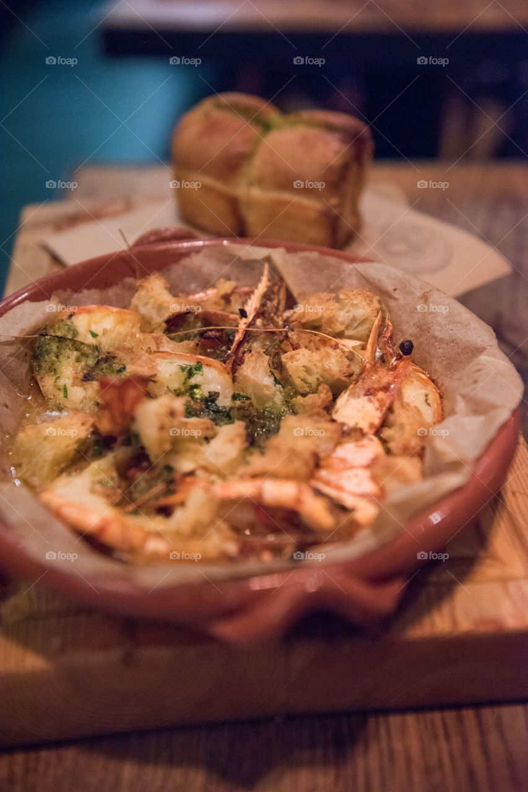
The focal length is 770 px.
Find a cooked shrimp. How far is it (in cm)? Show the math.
Pixel: (99, 516)
Edge pixels: (50, 488), (167, 551)
Span in pixels = sqrt((167 - 50)^2 + (551 - 488)^2) = 133 px
Real span: about 4.7 cm
Distance from the camera = focal length * real span / span in pixels = 770 * 4.7 / 133 = 27.2 cm
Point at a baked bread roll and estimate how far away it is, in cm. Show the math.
Pixel: (270, 169)
Edge pixels: (172, 152), (362, 185)
Span in pixels = sqrt((362 - 172)^2 + (185 - 152)^2) = 193 px
Real span: about 11.7 cm
Distance from the camera = focal length * real span / span in pixels = 770 * 11.7 / 193 = 46.7 cm
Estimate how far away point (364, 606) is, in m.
0.254
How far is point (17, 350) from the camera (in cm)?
33.8
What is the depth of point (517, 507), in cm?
31.8
